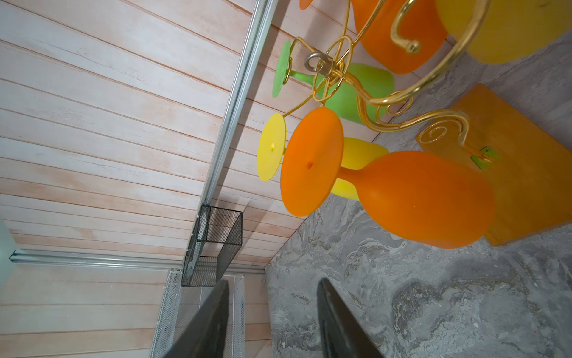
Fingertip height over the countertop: 14.8 inches
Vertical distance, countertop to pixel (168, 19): 20.1 inches
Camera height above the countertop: 16.5 inches
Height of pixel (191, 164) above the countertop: 16.9 inches
